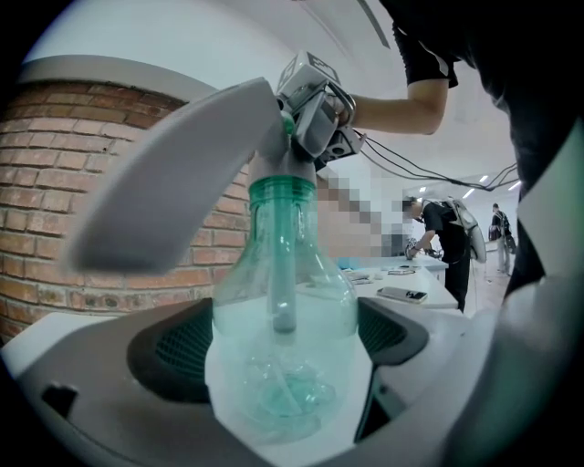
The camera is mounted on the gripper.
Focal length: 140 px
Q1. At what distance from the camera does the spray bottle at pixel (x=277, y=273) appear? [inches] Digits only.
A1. 2.7

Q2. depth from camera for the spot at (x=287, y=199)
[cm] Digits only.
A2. 8.5

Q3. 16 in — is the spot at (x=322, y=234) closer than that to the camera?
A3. Nope.

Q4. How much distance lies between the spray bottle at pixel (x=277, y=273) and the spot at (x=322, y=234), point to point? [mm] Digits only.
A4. 862

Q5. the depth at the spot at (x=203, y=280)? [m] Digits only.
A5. 0.360

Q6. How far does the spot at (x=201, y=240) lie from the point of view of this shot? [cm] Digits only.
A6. 37.3

